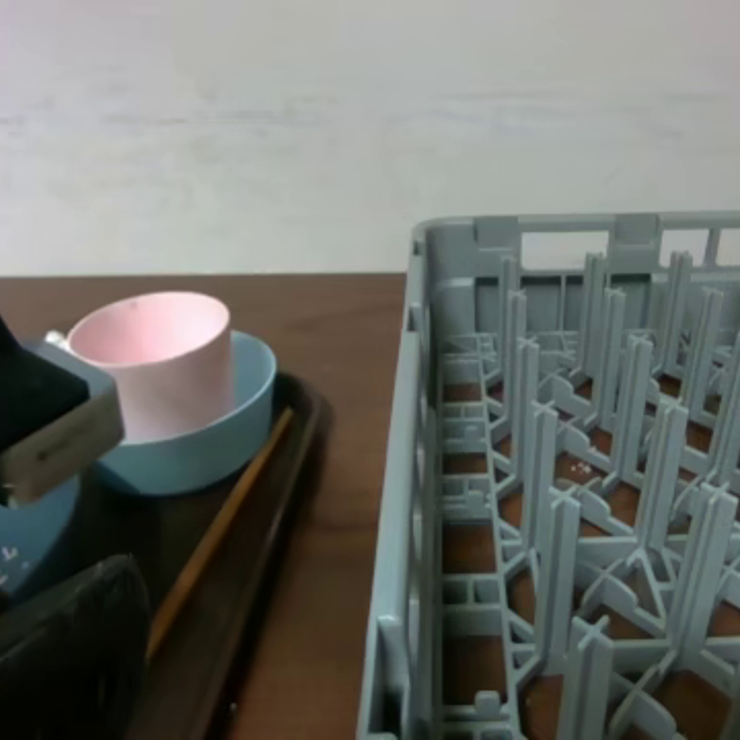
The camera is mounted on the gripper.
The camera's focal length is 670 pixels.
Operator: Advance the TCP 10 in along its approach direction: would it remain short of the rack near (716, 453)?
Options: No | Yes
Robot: No
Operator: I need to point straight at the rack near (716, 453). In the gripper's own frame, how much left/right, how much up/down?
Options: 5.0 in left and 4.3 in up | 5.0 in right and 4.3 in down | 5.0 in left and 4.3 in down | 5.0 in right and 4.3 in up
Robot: 5.0 in right and 4.3 in down
